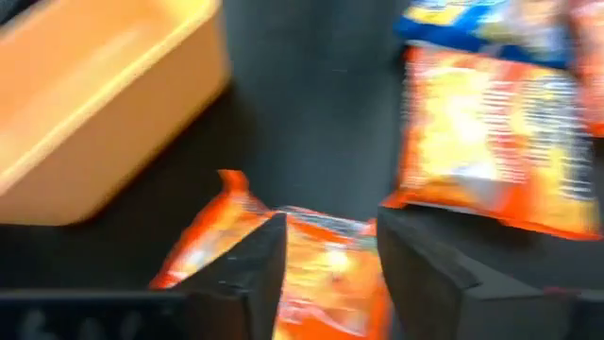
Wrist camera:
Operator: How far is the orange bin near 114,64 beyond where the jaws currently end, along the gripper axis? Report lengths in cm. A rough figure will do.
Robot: approximately 19 centimetres
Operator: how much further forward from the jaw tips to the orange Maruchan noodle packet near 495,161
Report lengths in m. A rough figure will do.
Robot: approximately 0.07 metres
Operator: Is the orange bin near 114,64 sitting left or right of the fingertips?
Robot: left
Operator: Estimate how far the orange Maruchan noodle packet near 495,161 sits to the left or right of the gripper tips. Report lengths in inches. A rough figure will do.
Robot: right by 4 inches
